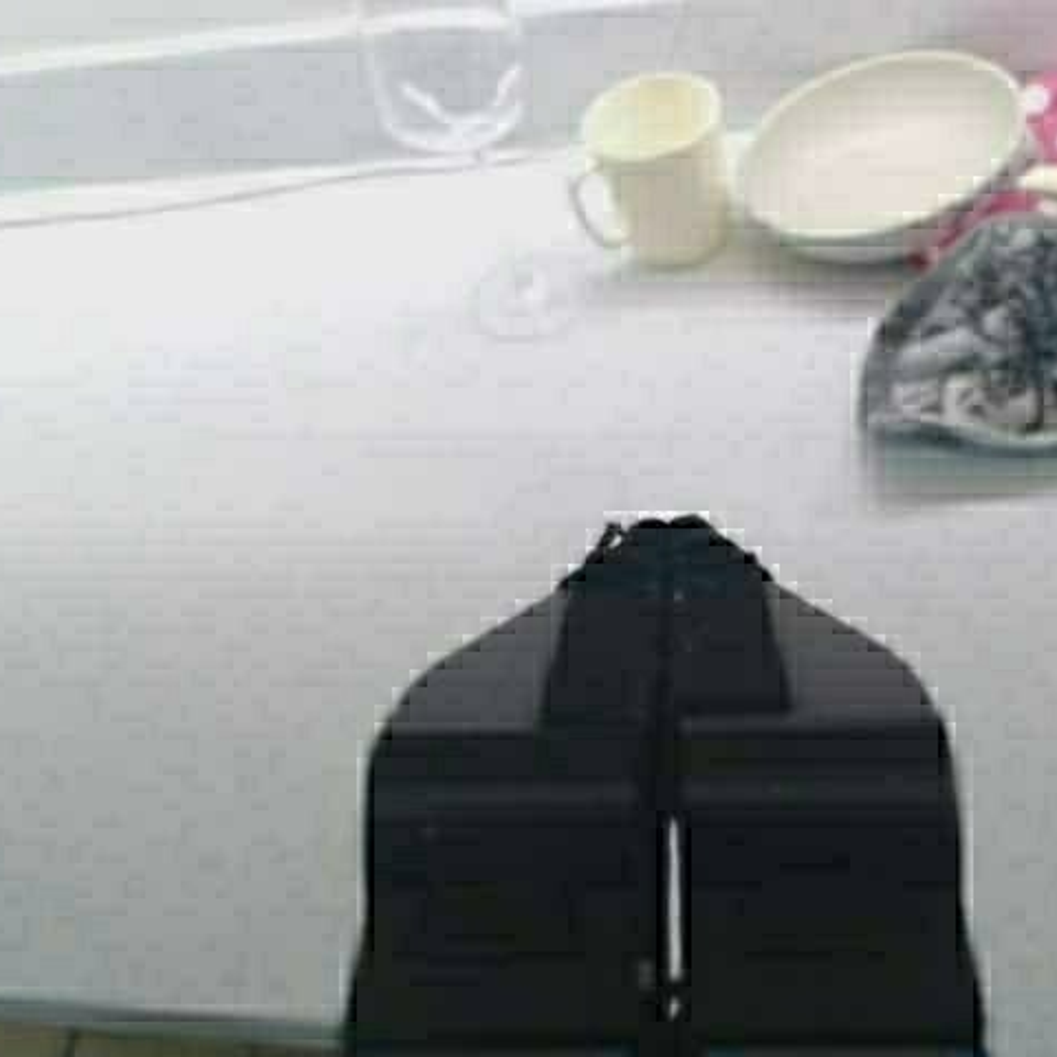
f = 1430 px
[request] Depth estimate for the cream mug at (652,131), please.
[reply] 748 mm
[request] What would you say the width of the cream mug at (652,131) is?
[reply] 72 mm
